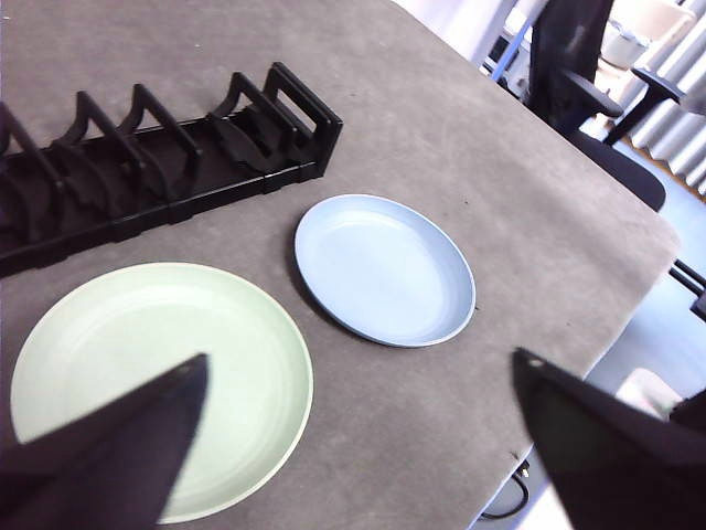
Along the camera's viewing axis, the rack at (154,160) is 49 centimetres out.
The green plate at (166,320) and the blue plate at (385,268) are 23 centimetres apart.
The blue plate at (385,268) appears at a camera distance of 54 centimetres.
Of the two, the green plate at (166,320) and pixel (551,33), the farther is pixel (551,33).
Between pixel (307,329) and pixel (371,56), the greater distance from the camera belongs to pixel (371,56).
